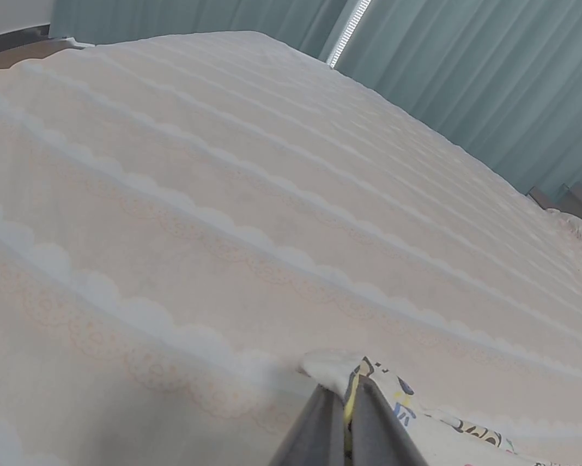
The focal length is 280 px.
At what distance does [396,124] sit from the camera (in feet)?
2.140

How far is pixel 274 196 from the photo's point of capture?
8.74 inches

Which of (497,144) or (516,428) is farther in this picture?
(497,144)

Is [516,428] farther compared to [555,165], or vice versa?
[555,165]

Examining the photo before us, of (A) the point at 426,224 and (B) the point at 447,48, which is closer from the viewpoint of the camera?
(A) the point at 426,224

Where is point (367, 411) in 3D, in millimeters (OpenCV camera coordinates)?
(19, 49, 67)

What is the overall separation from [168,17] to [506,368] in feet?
5.491

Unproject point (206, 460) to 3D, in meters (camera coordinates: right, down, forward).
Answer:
(-0.035, 0.084, 0.089)

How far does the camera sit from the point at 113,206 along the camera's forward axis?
0.514 ft

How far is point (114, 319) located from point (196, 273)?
4.7 centimetres

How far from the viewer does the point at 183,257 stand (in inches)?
5.99

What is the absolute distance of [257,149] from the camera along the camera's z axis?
26.6 cm

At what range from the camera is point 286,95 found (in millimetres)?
430

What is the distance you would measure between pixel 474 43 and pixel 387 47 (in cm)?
38.8

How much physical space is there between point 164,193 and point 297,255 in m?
0.096

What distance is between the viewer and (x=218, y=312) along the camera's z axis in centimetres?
13.7

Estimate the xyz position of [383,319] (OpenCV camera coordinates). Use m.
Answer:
(0.058, 0.056, 0.172)

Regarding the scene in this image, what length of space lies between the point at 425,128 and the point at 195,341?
94.5 centimetres

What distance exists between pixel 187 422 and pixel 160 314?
49mm

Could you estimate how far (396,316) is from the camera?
0.178 meters

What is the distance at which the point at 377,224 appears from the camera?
25.5 centimetres

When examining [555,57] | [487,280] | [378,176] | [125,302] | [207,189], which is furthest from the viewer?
[555,57]

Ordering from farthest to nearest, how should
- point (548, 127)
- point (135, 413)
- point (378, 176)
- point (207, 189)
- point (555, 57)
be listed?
1. point (548, 127)
2. point (555, 57)
3. point (378, 176)
4. point (207, 189)
5. point (135, 413)
